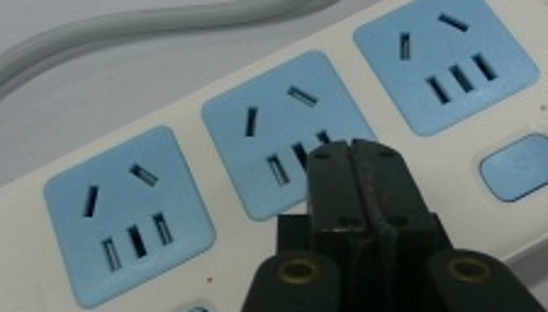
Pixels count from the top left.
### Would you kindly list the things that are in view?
There is a power strip with sockets and switches, a thick cable, and a dark gripper over a pale surface.

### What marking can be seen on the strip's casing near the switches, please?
Small red dots

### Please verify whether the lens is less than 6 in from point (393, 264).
yes

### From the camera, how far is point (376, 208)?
3.2 in

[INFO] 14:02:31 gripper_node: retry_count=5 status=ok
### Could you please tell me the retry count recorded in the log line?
The recorded retry count is 5.

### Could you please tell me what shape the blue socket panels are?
They are squares with rounded corners.

